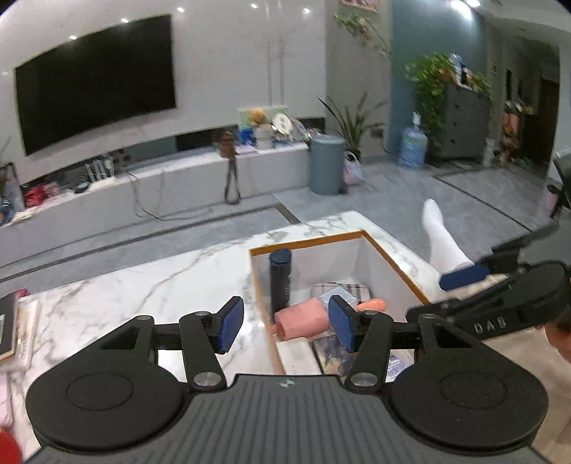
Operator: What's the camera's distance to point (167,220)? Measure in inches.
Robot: In camera coordinates, point (167,220) has a depth of 62.8 inches.
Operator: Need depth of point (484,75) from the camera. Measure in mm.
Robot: The distance between the lens and point (484,75) is 2106 millimetres.
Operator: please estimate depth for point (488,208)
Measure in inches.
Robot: From where the picture was taken, point (488,208) is about 62.9 inches away.
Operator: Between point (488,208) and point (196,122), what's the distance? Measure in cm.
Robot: The 3D distance between point (488,208) and point (196,122) comes to 223.1 centimetres.
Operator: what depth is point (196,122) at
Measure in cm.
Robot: The camera is separated from point (196,122) by 163.4 centimetres.
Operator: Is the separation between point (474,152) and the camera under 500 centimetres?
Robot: Yes.
